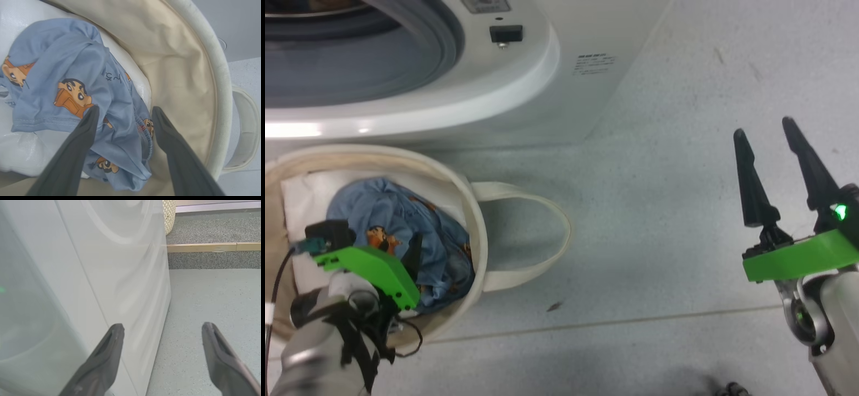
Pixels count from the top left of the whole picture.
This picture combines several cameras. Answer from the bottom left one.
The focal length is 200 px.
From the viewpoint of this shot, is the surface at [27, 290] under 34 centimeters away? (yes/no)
yes
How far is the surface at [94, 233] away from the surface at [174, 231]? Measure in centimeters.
Close to 78.7 centimeters.
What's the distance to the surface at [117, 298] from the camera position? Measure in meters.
Somewhere near 0.324 meters.
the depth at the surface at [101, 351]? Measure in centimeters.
9.5 centimeters or so.
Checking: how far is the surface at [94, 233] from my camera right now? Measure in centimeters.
Close to 25.4 centimeters.
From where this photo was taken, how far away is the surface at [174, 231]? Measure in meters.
0.954 meters.
